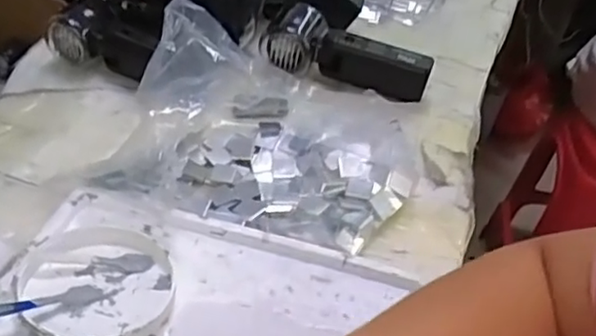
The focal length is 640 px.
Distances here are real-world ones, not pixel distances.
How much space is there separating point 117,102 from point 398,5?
0.343 meters

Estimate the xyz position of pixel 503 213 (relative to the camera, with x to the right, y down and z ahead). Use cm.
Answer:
(48.4, 10.8, 154.0)

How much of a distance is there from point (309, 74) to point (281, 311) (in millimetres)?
297

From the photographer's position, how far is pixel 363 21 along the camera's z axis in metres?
0.730

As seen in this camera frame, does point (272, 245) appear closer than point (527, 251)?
No

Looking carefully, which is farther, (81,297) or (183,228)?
(183,228)

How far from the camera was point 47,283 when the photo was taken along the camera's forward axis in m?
0.421

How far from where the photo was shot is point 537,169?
4.766ft

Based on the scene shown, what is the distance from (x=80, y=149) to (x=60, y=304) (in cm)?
19.3

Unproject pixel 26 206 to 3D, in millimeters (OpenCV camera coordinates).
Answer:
(-212, 30, 494)

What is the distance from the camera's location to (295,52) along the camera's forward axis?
0.633 metres

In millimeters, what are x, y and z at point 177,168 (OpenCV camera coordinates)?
(-103, 0, 545)

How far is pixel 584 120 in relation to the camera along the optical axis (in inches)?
41.81

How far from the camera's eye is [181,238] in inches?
18.45

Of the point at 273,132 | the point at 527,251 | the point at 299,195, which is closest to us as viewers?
the point at 527,251

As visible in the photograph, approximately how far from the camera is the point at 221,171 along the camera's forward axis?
546 millimetres

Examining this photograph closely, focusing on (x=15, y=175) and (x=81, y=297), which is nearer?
(x=81, y=297)

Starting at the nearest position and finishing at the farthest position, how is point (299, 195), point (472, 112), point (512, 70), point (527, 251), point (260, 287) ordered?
point (527, 251), point (260, 287), point (299, 195), point (472, 112), point (512, 70)

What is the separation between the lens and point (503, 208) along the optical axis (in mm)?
1521

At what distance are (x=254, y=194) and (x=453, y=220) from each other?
0.171 meters

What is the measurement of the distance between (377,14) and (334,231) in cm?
32.6

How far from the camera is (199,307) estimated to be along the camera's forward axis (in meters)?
0.419

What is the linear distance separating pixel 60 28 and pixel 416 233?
1.244 ft
